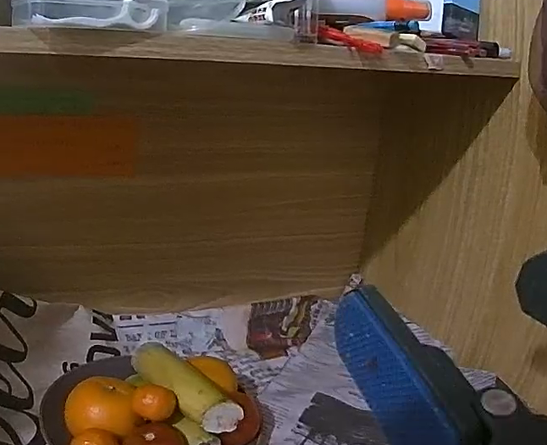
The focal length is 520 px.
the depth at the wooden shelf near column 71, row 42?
Roughly 259 mm from the viewpoint.
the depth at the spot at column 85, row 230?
Roughly 519 mm from the viewpoint.
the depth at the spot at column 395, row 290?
Roughly 638 mm from the viewpoint.
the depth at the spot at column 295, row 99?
Roughly 583 mm from the viewpoint.
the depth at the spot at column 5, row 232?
Roughly 478 mm from the viewpoint.
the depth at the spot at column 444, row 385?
Roughly 84 mm from the viewpoint.
